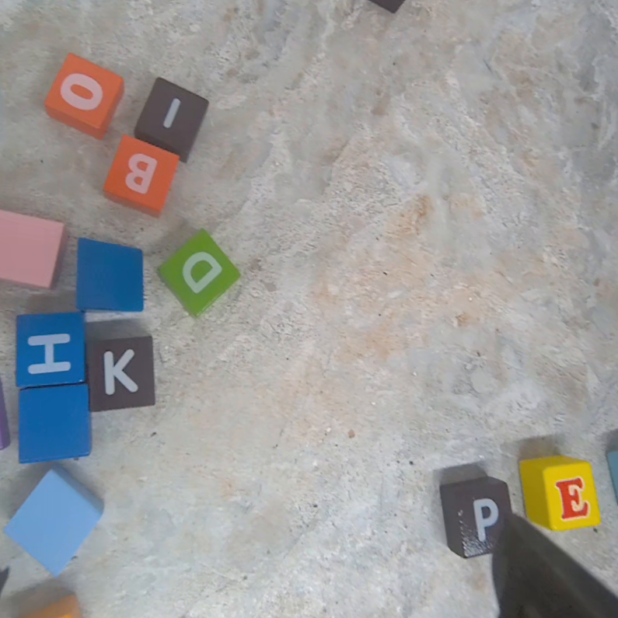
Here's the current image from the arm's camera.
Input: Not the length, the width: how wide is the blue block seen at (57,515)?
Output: 2.9 centimetres wide.
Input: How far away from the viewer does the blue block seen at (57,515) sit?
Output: 22.0 centimetres, roughly.
